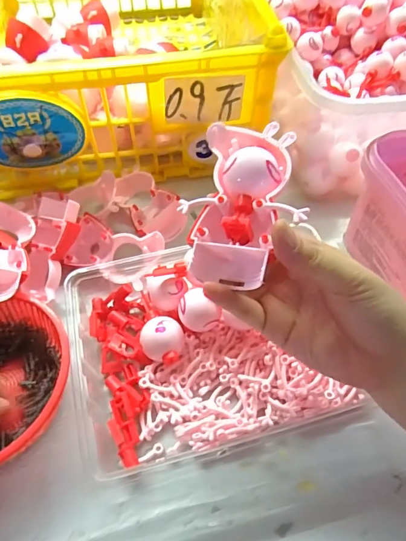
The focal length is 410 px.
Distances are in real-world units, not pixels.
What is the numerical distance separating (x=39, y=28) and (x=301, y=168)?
0.393 m

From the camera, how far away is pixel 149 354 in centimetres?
32.1

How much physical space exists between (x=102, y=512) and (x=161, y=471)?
46 millimetres

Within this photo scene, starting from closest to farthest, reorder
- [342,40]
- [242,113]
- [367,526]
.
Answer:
[367,526] < [242,113] < [342,40]

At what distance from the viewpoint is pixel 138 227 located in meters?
0.403

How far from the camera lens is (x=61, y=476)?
11.42 inches

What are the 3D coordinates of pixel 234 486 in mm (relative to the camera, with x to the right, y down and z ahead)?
(22, 153, 289)

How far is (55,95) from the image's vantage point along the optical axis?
14.80 inches

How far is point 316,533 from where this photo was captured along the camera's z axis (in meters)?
0.273

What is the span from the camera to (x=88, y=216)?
38.8 centimetres

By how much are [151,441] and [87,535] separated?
70 millimetres

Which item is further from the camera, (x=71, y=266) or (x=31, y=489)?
(x=71, y=266)

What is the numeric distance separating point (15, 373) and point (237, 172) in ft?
0.780

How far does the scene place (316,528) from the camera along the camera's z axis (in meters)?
0.275

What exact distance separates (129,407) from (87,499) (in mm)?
65

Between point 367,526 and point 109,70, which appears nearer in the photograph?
point 367,526

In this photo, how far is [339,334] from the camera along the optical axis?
24.8 cm

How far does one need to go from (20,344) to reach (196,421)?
0.157 m

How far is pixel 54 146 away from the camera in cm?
41.4

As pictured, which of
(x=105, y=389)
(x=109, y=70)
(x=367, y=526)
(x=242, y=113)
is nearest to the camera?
(x=367, y=526)

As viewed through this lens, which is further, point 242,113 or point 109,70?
point 242,113

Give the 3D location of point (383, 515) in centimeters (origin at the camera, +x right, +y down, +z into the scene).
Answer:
(12.4, 16.8, 28.1)

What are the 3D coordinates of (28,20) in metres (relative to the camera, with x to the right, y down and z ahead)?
(-0.225, -0.322, 0.527)
